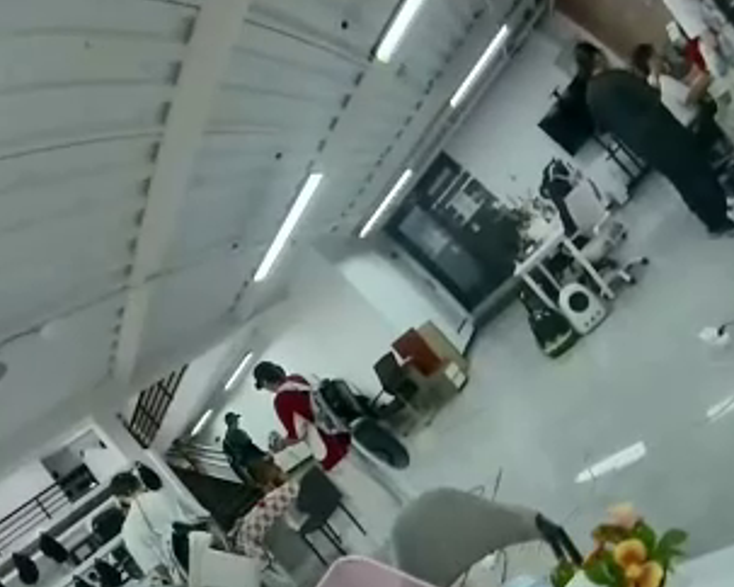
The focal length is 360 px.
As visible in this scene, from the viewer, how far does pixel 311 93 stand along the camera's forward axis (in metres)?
2.784

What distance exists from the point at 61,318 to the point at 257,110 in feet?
6.628

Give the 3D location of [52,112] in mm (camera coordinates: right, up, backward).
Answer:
(-1270, 950, -1268)

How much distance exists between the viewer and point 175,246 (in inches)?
104.93

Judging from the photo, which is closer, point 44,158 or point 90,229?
point 44,158

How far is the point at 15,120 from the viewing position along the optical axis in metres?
1.125

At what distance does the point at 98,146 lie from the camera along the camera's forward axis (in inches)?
62.89

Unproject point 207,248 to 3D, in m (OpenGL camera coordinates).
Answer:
(-1.326, 0.445, -3.051)

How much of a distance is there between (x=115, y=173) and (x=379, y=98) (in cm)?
254.2

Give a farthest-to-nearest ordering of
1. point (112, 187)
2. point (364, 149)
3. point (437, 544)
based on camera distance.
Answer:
1. point (364, 149)
2. point (112, 187)
3. point (437, 544)

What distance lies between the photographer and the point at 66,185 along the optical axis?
5.090ft

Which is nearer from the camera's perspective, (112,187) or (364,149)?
(112,187)

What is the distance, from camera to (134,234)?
2212mm

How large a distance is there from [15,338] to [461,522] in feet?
9.066

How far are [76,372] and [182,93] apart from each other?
8.178 feet

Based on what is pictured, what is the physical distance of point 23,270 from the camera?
5.076 feet

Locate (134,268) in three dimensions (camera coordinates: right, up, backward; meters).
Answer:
(-1.657, 0.284, -2.401)

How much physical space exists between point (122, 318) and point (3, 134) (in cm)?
189.3

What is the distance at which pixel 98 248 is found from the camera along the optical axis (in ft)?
6.561

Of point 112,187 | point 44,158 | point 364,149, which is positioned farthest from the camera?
point 364,149

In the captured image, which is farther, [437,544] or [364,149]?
[364,149]

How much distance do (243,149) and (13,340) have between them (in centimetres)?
213.7

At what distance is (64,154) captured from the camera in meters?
1.441
